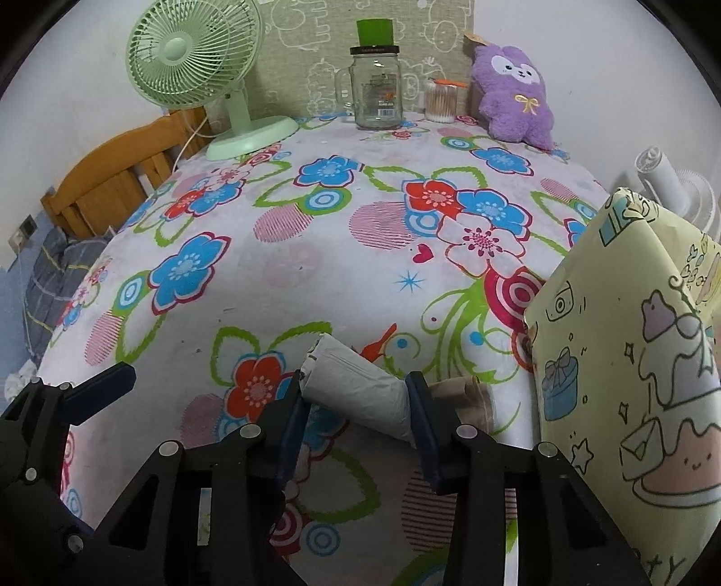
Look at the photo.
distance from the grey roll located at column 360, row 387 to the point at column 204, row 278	15.8cm.
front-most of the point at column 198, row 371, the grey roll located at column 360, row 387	The grey roll located at column 360, row 387.
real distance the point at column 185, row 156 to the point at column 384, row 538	72.1cm.
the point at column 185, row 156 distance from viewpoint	47.7cm.
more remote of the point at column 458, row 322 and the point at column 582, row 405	The point at column 458, row 322.
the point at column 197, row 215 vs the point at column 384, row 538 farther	The point at column 197, row 215.
